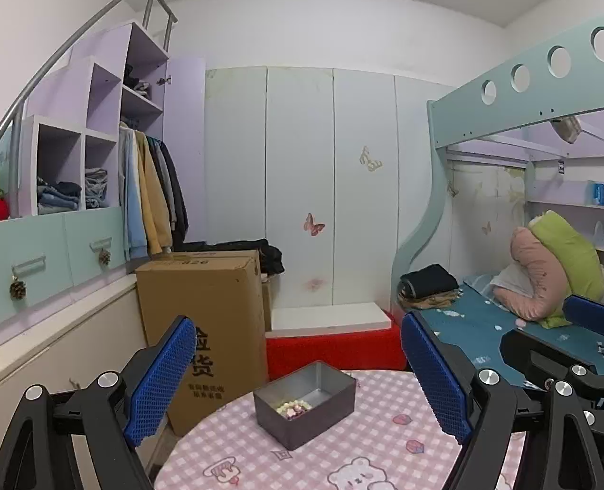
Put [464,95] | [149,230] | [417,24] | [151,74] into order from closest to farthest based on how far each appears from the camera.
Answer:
[149,230]
[464,95]
[151,74]
[417,24]

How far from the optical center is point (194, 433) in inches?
14.96

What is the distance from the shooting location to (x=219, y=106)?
1.568 metres

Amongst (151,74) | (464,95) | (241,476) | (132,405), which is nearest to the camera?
(132,405)

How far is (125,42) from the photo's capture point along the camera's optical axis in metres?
0.926

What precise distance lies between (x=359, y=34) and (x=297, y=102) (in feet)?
2.261

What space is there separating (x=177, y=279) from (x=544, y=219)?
6.177ft

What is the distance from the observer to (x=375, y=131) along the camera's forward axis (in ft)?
5.430

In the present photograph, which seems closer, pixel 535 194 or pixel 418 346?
pixel 418 346

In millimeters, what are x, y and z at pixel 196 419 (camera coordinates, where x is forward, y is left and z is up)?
(1080, 466, -781)

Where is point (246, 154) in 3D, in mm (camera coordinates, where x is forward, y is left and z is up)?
(1628, 322, 523)

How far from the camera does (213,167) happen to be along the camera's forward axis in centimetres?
162.2

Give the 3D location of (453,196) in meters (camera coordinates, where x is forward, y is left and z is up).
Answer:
(1.740, -1.000, 0.320)

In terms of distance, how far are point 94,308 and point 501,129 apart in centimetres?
168.5

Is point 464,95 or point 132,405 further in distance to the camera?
point 464,95

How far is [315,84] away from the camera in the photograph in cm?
158.8

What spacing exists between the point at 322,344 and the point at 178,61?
72.14 inches

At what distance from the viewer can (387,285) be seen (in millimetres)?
1809

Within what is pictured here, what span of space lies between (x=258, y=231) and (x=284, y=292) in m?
0.405

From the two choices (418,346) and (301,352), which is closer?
(418,346)

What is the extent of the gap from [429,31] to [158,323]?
2443mm

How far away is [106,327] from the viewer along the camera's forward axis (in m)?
0.773

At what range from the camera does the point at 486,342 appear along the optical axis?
108.7cm
